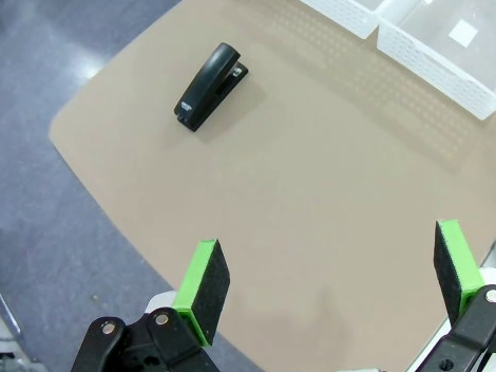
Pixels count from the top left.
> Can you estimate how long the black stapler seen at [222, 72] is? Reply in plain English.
In real life, the black stapler seen at [222, 72] is about 11.7 cm long.
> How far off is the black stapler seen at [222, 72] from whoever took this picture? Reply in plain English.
The range from the camera to the black stapler seen at [222, 72] is 48.7 cm.
